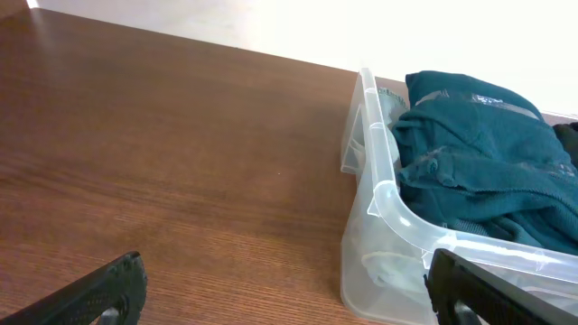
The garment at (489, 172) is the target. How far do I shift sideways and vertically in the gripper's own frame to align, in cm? 13.8 centimetres right; 2.3 centimetres down
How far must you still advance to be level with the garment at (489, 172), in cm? 10.8 centimetres
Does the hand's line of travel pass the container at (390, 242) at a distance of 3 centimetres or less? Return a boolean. false
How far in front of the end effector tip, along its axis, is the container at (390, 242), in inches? 2.0 inches
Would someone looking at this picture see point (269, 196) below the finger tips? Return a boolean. false
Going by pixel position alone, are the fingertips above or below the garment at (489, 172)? below
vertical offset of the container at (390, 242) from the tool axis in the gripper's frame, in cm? 3.4 centimetres down
